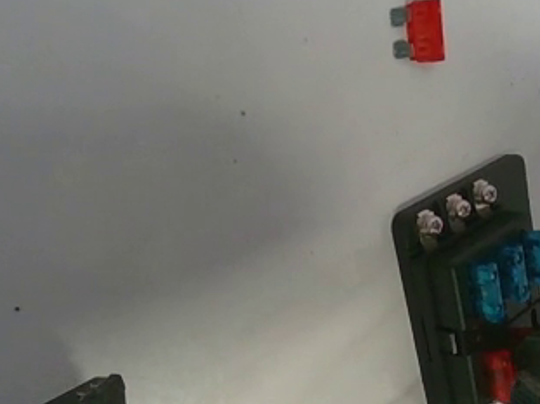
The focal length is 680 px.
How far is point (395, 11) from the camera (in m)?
0.20
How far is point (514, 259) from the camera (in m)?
0.22
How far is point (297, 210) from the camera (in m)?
0.19
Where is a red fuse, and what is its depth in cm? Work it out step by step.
Position in the image: (422, 14)
Opposite edges: (415, 1), (420, 61)
Size in pixels = √((420 − 415)² + (61 − 1)²) = 60 px
Physical size ≈ 1.8 cm
Depth = focal length × physical size ÷ size in pixels = 680 × 1.8 ÷ 60 = 20.4 cm
